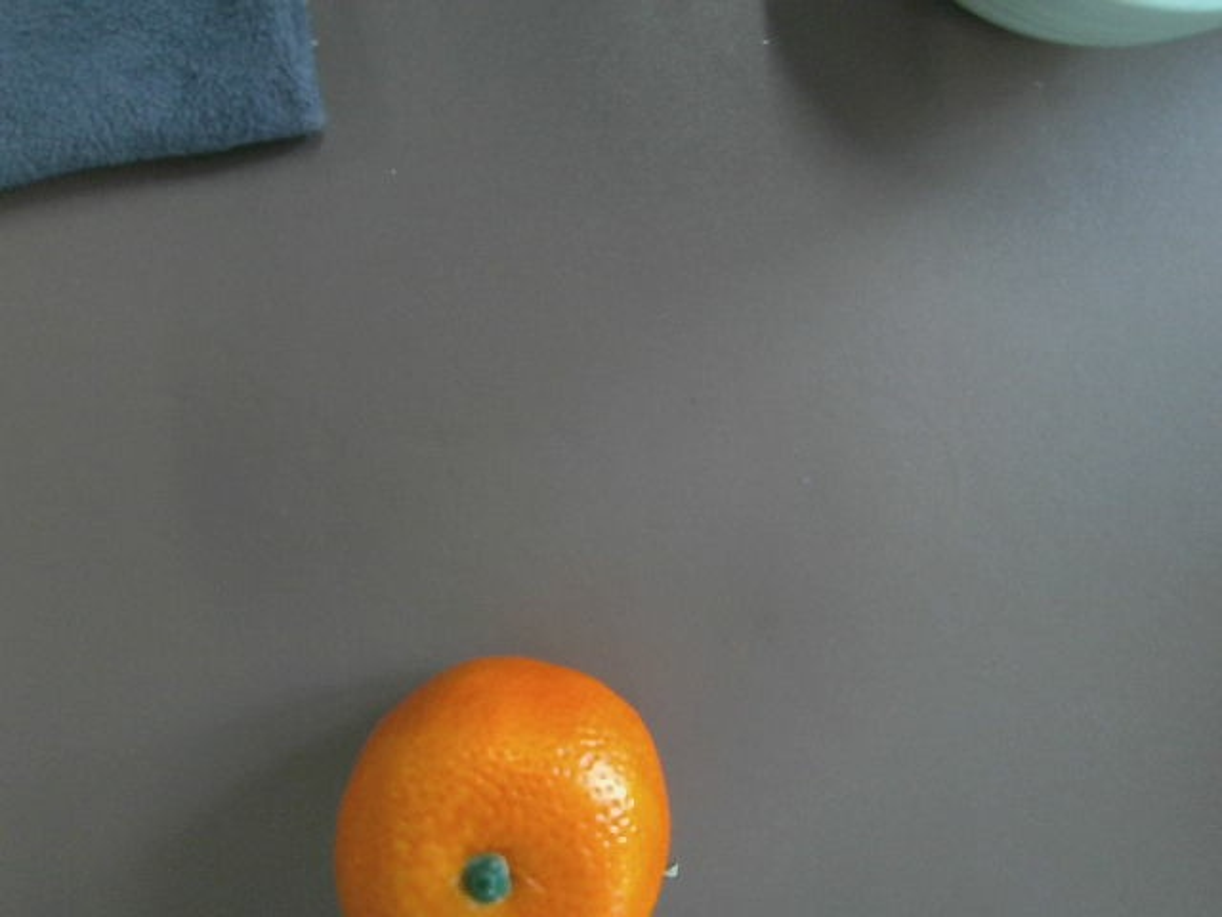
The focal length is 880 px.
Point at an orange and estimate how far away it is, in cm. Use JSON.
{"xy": [506, 791], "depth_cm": 17.1}
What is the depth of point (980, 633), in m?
0.23
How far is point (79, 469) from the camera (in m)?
0.22
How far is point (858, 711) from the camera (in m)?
0.23
